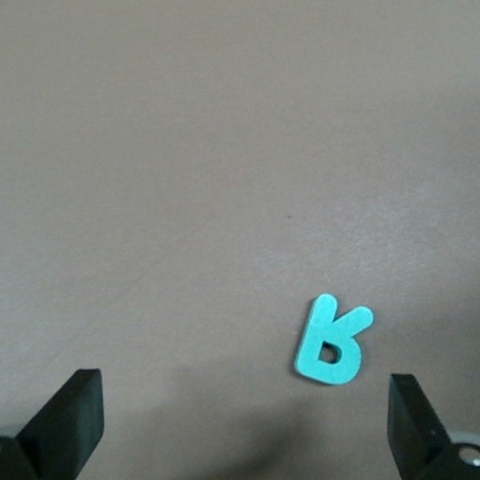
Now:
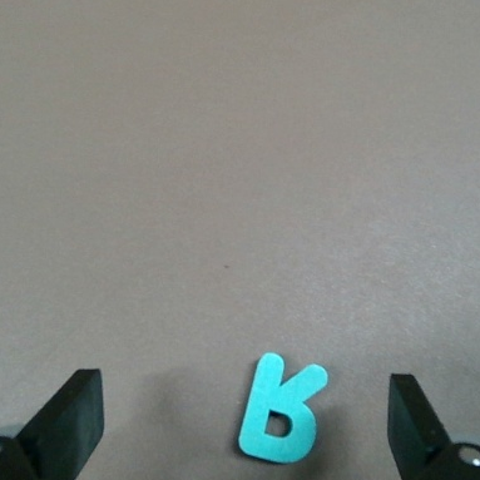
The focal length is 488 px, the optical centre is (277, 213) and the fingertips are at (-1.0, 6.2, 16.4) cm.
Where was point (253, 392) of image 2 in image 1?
[309, 325]
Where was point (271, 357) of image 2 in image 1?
[326, 297]
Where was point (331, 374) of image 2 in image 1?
[375, 315]
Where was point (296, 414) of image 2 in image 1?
[345, 346]
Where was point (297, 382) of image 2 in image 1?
[347, 320]
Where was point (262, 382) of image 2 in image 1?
[317, 318]
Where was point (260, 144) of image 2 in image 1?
[321, 106]
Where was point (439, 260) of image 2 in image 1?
[475, 225]
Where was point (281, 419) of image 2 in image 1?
[332, 349]
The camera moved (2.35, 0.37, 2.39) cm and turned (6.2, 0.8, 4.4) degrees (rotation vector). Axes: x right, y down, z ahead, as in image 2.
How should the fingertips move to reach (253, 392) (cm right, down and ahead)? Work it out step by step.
Same point in image 1: (309, 325)
Lens distortion: small
With the camera's turn undone = (309, 325) rotated by (-6.2, -0.8, -4.4) degrees = (314, 379)
Parallax in x = 314 − 253 = 61 px
Pixels from centre = 314 − 277 = 37 px
Depth = (focal length × move right − pixels from centre × move ahead) ÷ parallax = (488 × 2.35 − 37 × 2.39) ÷ 61 = (1146.8 − 88.43) ÷ 61 = 1058.37 ÷ 61 = 17.4 cm
Right of the camera = (x − centre x) × depth ÷ focal length = (253 − 277) × 17.4 ÷ 488 = -0.9 cm
Down from the camera = (y − centre y) × depth ÷ focal length = (392 − 213) × 17.4 ÷ 488 = 6.4 cm
Offset = (right, down, depth) − fingertips = (-0.9, 6.4, 17.4) − (-1.0, 6.2, 16.4) = (0.1, 0.2, 1.0) cm
Would the fingertips close on that exact spot? maybe
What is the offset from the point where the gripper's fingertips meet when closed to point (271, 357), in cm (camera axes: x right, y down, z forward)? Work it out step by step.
Same point in image 1: (326, 297)
Lens distortion: small
With the camera's turn undone = (326, 297) rotated by (-6.2, -0.8, -4.4) degrees = (329, 349)
Parallax in x = 329 − 271 = 58 px
Pixels from centre = 329 − 277 = 52 px
Depth = (focal length × move right − pixels from centre × move ahead) ÷ parallax = (488 × 2.35 − 52 × 2.39) ÷ 58 = (1146.8 − 124.28) ÷ 58 = 1022.52 ÷ 58 = 17.6 cm
Right of the camera = (x − centre x) × depth ÷ focal length = (271 − 277) × 17.6 ÷ 488 = -0.2 cm
Down from the camera = (y − centre y) × depth ÷ focal length = (357 − 213) × 17.6 ÷ 488 = 5.2 cm
Offset = (right, down, depth) − fingertips = (-0.2, 5.2, 17.6) − (-1.0, 6.2, 16.4) = (0.8, -1.0, 1.2) cm
Would the fingertips close on that exact spot? maybe
